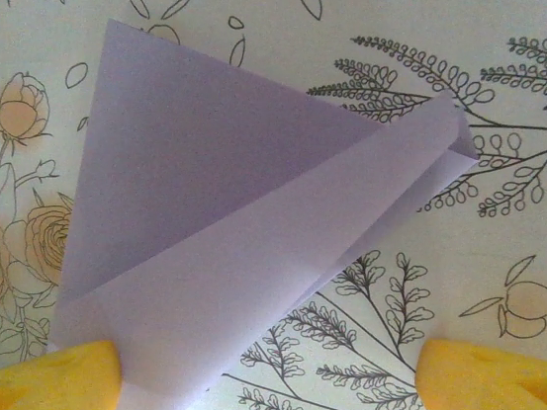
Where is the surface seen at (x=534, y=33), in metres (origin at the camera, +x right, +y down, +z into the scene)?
(0.048, -0.032, 0.071)

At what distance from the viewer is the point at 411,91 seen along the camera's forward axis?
7.9cm

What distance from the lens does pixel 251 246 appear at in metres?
0.089

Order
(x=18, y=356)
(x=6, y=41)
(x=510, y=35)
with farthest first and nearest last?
(x=18, y=356) > (x=6, y=41) > (x=510, y=35)

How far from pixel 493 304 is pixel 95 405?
3.48 inches

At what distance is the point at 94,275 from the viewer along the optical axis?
0.109 metres

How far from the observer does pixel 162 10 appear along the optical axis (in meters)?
0.088

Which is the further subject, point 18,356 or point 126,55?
point 18,356

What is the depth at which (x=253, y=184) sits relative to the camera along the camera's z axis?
0.089m

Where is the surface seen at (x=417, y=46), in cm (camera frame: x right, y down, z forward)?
(2.9, -3.1, 7.7)

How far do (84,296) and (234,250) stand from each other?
0.169ft

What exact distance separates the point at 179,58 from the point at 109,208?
0.043 meters

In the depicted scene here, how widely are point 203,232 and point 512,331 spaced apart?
0.073m

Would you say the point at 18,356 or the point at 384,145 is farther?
the point at 18,356

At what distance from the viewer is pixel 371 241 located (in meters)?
0.087

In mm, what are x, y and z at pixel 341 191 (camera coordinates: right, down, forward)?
(15, -3, 84)

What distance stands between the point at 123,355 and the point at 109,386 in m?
0.012

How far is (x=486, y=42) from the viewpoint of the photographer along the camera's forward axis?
0.241ft

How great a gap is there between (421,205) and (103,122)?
0.079 meters

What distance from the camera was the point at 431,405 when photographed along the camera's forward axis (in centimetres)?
9.1

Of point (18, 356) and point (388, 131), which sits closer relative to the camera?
point (388, 131)

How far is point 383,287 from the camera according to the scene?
90mm

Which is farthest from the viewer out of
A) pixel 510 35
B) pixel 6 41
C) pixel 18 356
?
pixel 18 356
